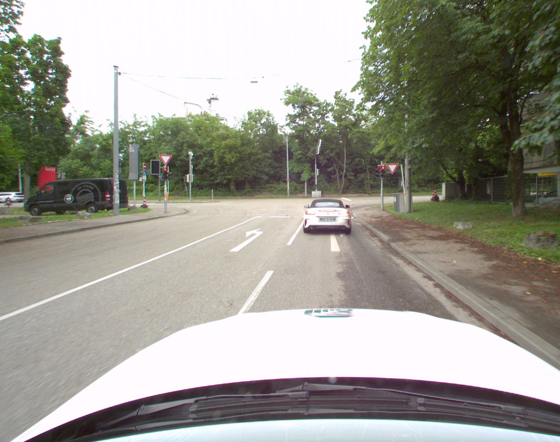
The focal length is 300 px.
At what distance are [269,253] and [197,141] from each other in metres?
43.1

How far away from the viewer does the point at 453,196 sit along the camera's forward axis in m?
23.5

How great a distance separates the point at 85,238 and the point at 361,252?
9417 mm

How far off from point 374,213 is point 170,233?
1198 cm

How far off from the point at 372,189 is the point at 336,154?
8162 mm

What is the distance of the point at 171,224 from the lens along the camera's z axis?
52.5 feet

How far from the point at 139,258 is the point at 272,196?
3933 cm

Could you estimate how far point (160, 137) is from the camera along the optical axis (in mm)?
46831

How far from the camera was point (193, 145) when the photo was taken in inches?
1872

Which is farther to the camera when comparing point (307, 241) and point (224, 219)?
point (224, 219)

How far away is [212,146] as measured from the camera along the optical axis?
46486 millimetres

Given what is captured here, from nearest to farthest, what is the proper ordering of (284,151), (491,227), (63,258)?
1. (63,258)
2. (491,227)
3. (284,151)

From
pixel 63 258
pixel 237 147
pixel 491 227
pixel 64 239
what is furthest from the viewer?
pixel 237 147

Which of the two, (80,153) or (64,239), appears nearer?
(64,239)

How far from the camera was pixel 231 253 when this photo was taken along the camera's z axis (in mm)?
7964

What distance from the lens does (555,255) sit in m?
5.04

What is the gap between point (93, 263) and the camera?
7.44 meters

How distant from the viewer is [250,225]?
14.5 m

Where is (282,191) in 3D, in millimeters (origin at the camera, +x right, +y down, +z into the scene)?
(706, -4716, 47665)

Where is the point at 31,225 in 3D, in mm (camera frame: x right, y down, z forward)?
(-10132, 120, 14214)

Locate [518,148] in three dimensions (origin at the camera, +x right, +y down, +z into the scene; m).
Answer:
(4.33, -1.29, 4.77)

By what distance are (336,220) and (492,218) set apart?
6.21 metres

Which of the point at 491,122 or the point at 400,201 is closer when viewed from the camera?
the point at 491,122
